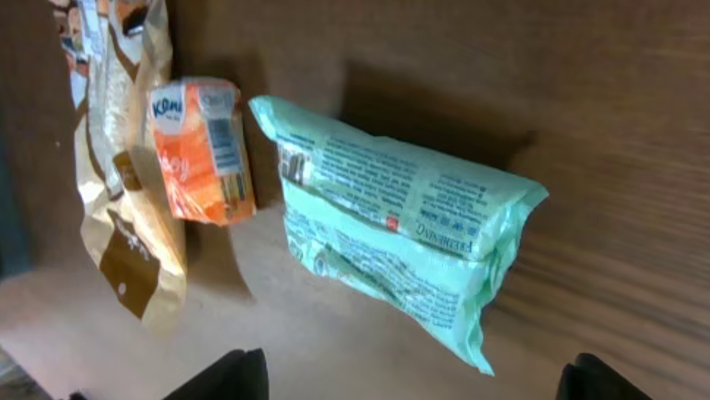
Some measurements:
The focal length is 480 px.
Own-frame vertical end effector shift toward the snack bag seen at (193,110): Up
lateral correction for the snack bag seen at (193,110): Left
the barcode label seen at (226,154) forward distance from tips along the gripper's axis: 16.2 centimeters
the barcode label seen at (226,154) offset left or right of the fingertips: Left 9.4 centimeters
